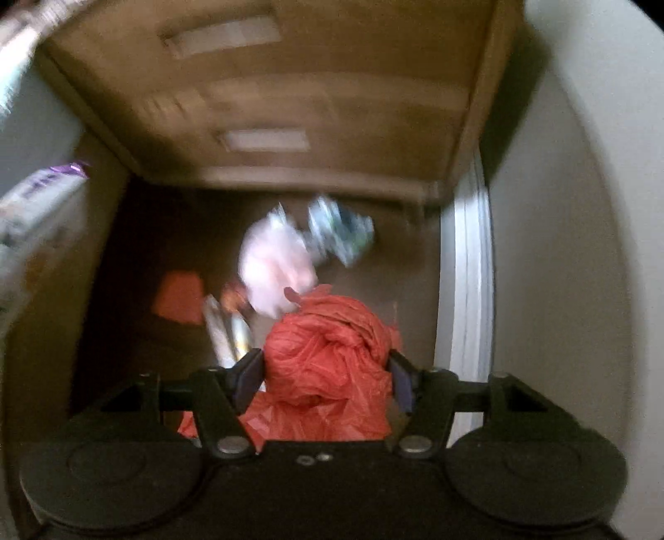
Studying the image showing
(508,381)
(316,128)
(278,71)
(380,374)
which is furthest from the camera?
(316,128)

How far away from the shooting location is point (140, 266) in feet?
1.48

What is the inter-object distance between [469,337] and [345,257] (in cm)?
20.5

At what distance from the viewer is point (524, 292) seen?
0.27 metres

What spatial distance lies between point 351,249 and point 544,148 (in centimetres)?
29.0

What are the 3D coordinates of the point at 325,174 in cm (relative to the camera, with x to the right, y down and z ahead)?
(0.0, -13.2, 36.8)

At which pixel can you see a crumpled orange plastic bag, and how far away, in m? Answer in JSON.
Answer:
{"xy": [328, 366], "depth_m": 0.120}

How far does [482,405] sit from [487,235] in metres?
0.33

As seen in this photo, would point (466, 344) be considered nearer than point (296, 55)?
No

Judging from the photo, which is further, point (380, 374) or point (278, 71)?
point (278, 71)

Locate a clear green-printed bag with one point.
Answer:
(340, 231)

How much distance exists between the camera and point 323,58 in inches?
8.22

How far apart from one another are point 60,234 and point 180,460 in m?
0.39

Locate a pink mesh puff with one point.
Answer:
(276, 266)

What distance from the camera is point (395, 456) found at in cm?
5.4

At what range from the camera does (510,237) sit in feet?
1.00

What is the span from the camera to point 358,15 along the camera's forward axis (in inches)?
6.44

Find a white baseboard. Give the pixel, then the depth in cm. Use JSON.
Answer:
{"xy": [469, 291], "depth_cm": 34.7}

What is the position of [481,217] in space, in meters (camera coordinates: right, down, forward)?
(0.205, -0.084, 0.365)

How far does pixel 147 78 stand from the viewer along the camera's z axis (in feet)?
0.73

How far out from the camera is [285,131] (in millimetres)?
302
